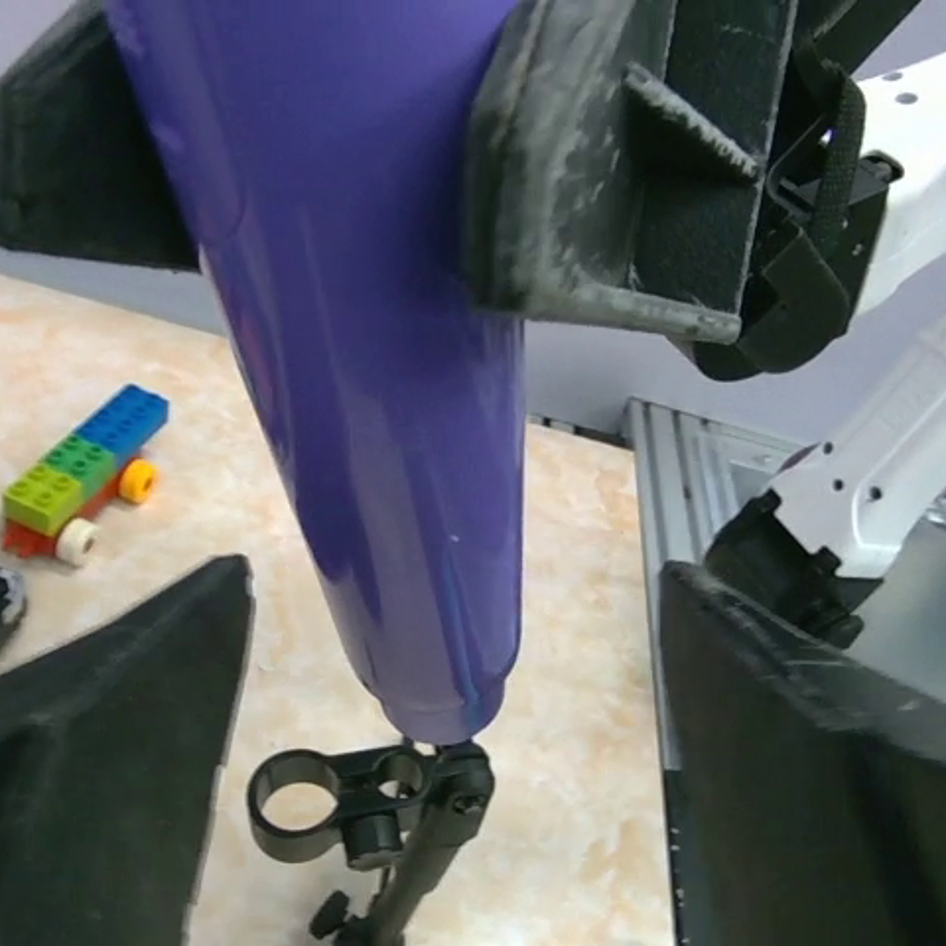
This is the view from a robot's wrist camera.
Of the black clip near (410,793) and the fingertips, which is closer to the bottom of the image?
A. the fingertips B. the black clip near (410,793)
B. the black clip near (410,793)
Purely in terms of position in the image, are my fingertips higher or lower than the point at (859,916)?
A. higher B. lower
A. higher
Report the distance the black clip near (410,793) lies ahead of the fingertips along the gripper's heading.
15mm
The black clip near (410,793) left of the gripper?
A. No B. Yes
B. Yes
